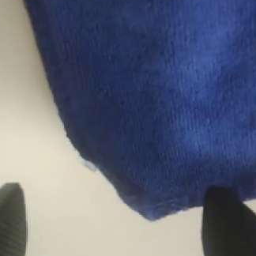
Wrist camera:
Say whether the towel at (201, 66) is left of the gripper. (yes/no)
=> No
